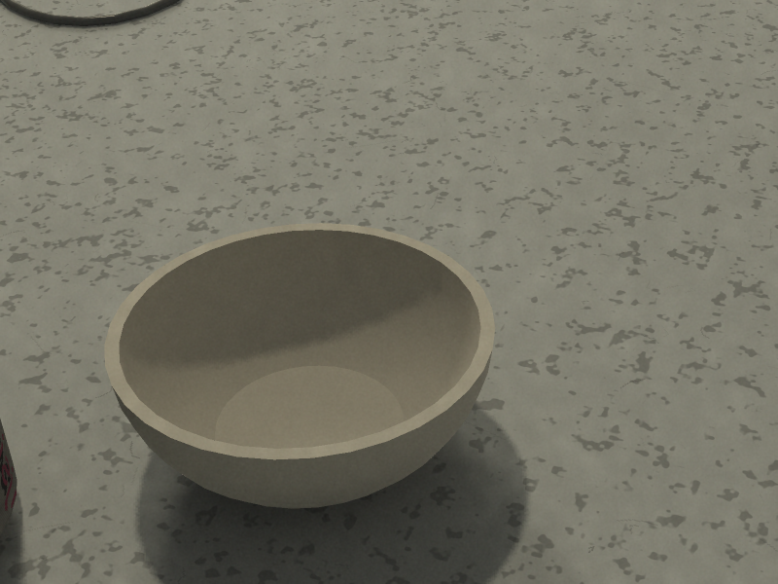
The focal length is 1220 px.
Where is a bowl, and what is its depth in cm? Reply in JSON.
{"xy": [301, 361], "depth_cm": 29.2}
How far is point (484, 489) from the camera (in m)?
0.261
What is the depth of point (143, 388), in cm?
26.3
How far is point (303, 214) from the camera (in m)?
0.356
